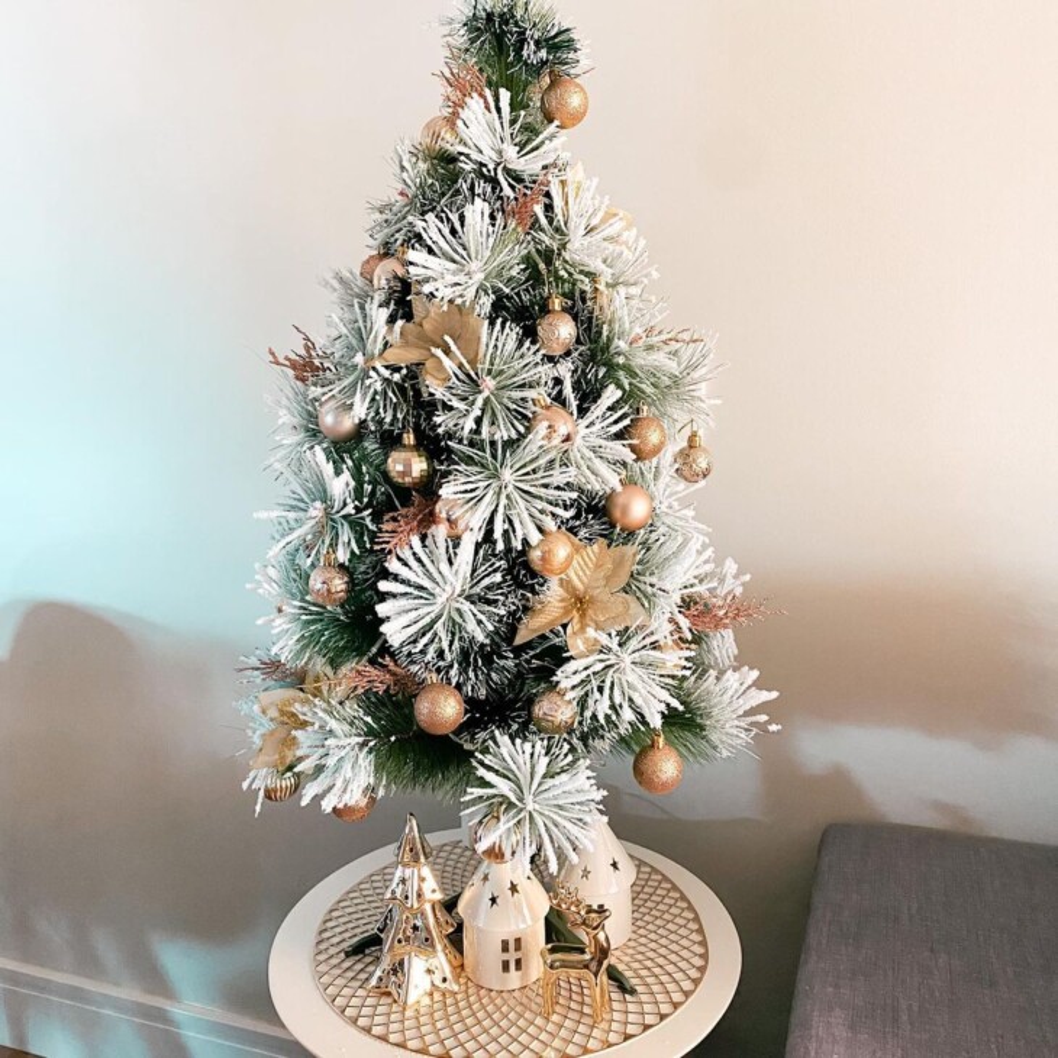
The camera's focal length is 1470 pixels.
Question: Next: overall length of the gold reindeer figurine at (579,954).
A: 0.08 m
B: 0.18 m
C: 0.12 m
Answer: C

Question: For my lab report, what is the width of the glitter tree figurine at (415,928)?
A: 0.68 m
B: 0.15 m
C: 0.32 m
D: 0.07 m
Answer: D

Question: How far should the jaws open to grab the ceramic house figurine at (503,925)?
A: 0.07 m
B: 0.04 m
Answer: A

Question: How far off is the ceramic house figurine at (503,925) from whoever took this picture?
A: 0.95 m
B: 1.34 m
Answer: B

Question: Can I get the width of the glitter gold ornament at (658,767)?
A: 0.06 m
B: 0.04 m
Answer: B

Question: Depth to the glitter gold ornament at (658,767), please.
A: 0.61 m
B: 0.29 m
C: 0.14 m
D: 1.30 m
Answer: D

